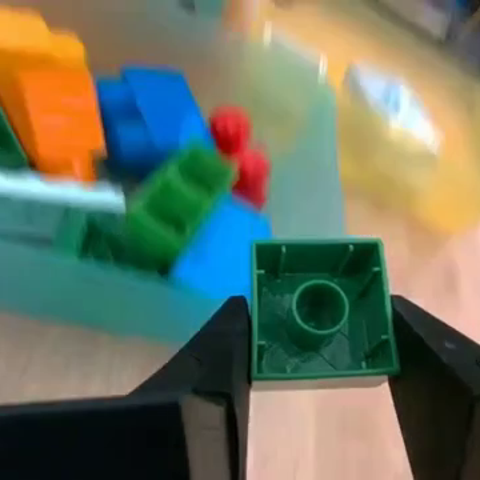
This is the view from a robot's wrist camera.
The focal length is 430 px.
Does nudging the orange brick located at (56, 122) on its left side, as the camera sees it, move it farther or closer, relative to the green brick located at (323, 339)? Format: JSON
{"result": "closer"}
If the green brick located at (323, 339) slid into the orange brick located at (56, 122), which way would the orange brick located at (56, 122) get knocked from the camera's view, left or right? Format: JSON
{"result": "left"}
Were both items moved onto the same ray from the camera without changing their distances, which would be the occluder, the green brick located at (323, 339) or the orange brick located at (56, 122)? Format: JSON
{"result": "the green brick"}
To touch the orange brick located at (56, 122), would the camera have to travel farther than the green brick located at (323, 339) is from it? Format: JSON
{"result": "yes"}
